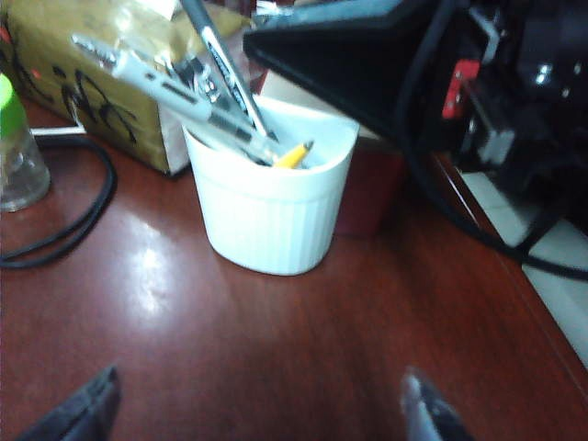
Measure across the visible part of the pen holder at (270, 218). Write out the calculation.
Actual span ~ 8.0 cm
Edge pixels: (192, 167), (339, 203)
Span in the image = sqrt((339 - 192)**2 + (203 - 167)**2) = 151 px
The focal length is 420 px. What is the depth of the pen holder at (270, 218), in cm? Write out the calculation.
Distance from the camera = focal length * actual span / span in the image = 420 * 8.0 / 151 = 22.3 cm
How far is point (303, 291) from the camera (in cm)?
26.4
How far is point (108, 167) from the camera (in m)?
0.31
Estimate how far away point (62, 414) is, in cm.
7.8
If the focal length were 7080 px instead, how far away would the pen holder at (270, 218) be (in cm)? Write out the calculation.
Distance from the camera = focal length * actual span / span in the image = 7080 * 8.0 / 151 = 375.1 cm
